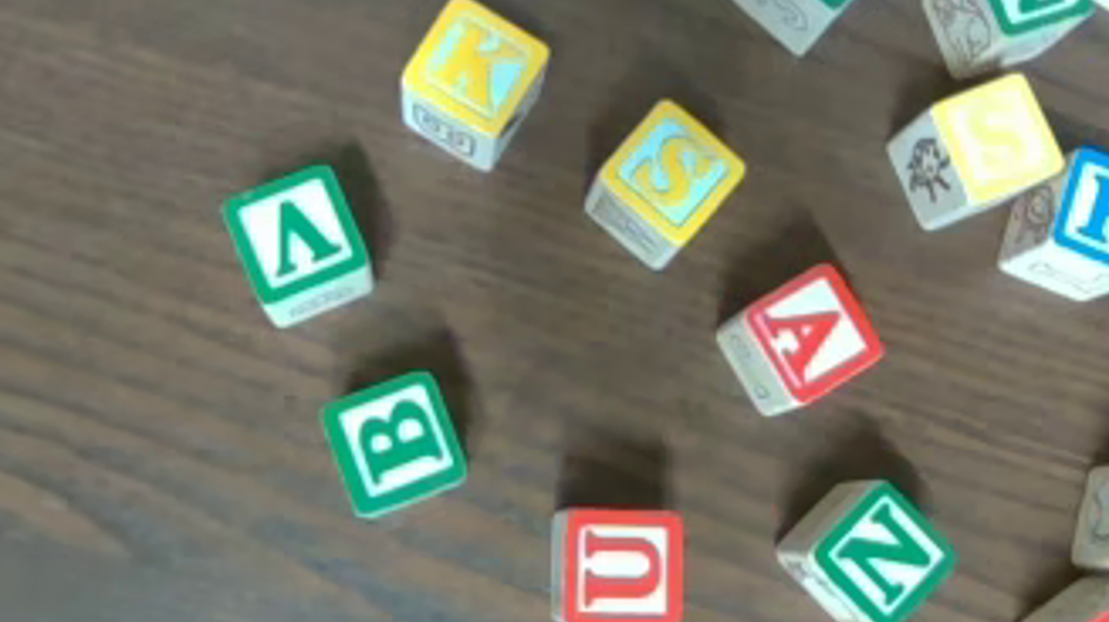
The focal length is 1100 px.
Question: If you average the pixel positions of the yellow block seen at (677, 170) and the cube seen at (475, 76), is the result to the left or right of the yellow block seen at (677, 170)?
Answer: Left

Question: If a robot misplaced the cube seen at (475, 76) onto the yellow block seen at (677, 170)'s location, which direction in the image fixes it, left or right?
Answer: Left

